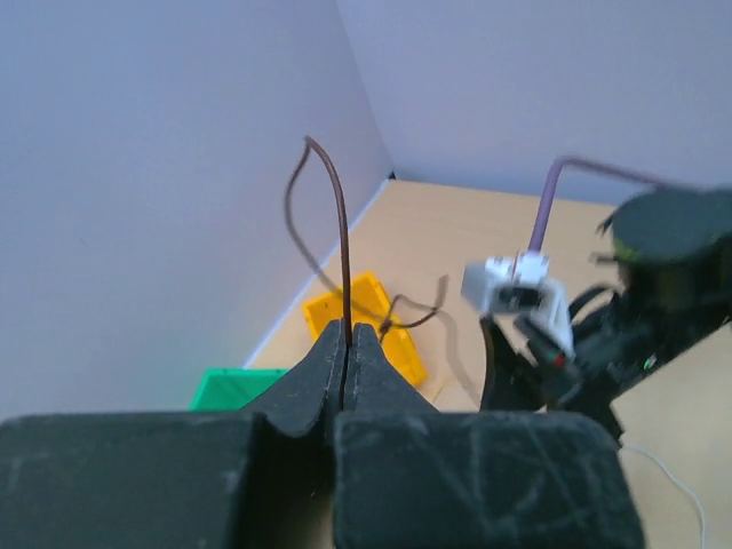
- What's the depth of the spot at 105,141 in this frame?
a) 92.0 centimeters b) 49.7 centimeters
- b
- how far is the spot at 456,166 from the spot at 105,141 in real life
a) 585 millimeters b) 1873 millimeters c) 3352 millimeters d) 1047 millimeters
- a
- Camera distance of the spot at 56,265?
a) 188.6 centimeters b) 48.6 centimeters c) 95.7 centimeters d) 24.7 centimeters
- b
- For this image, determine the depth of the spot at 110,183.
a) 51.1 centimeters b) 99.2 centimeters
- a
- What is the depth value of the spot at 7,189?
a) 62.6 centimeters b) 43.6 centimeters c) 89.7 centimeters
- b
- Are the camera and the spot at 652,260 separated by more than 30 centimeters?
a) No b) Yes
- a
